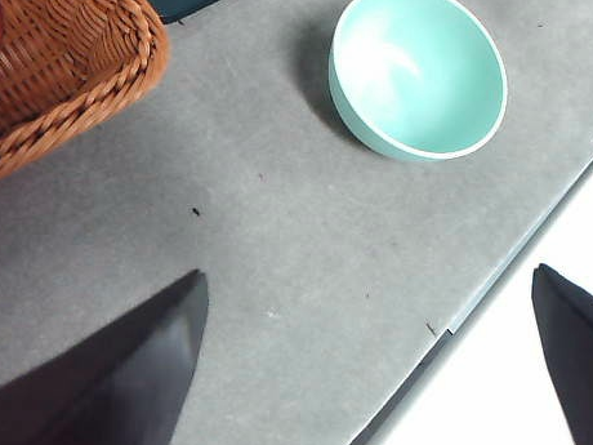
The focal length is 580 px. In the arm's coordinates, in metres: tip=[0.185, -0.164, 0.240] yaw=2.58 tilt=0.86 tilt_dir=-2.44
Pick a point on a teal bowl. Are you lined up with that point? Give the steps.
Teal bowl: at (418, 84)
Going straight down, the gripper lands at: (238, 373)
Offset right in the picture ~ 0.110 m
Offset up in the picture ~ 0.197 m
Picture right, in the arm's axes = (cos(yaw), sin(yaw)) = (cos(2.58), sin(2.58)) = (-0.846, 0.533)
Picture up, in the arm's axes = (-sin(yaw), cos(yaw)) = (-0.533, -0.846)
Move = offset right * picture right + offset up * picture up = 0.110 * (-0.846, 0.533) + 0.197 * (-0.533, -0.846) = (-0.198, -0.108) m
Goal = tip + move = (0.185, -0.164) + (-0.198, -0.108) = (-0.013, -0.272) m
Length of the move = sqrt((-0.198)**2 + (-0.108)**2) = 0.226 m
Lined up (within 0.02 m)? 0.226 >= 0.02, so no
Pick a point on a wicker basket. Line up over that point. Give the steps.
Wicker basket: at (83, 52)
Going straight down, the gripper lands at: (238, 373)
Offset right in the picture ~ -0.102 m
Offset up in the picture ~ 0.159 m
Picture right, in the arm's axes = (cos(yaw), sin(yaw)) = (cos(2.58), sin(2.58)) = (-0.846, 0.533)
Picture up, in the arm's axes = (-sin(yaw), cos(yaw)) = (-0.533, -0.846)
Move = offset right * picture right + offset up * picture up = -0.102 * (-0.846, 0.533) + 0.159 * (-0.533, -0.846) = (0.002, -0.189) m
Goal = tip + move = (0.185, -0.164) + (0.002, -0.189) = (0.187, -0.353) m
Length of the move = sqrt(0.002**2 + (-0.189)**2) = 0.189 m
Lined up before moving (within 0.02 m)? 0.189 >= 0.02, so no
